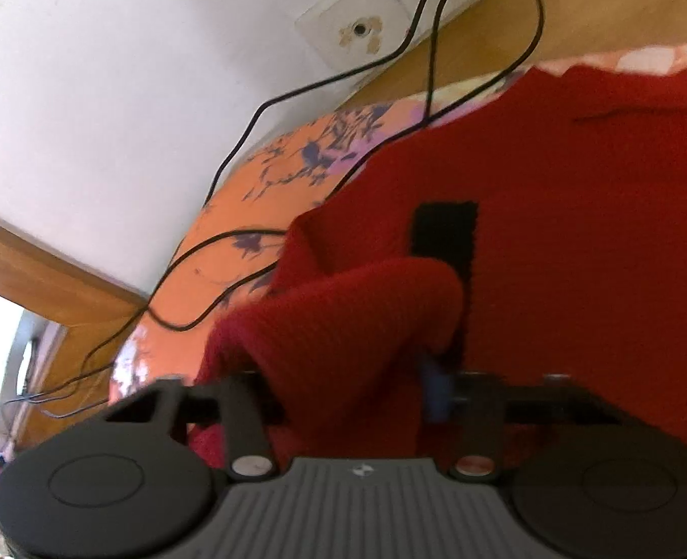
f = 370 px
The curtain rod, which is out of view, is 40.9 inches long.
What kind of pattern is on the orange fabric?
A floral pattern
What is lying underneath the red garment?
Orange patterned fabric
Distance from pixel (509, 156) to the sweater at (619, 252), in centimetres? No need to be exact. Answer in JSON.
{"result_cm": 8}
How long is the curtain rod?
The curtain rod is 40.9 inches long.
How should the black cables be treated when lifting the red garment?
Move them clear first so they don't snag or get pulled.
